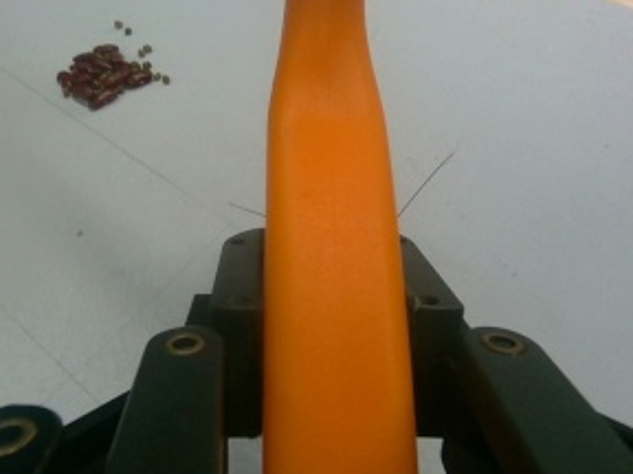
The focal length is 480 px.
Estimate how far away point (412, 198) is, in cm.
23.1
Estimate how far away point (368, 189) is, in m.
0.086
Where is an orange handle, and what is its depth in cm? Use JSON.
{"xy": [339, 407], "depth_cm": 7.1}
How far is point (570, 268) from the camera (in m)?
0.210
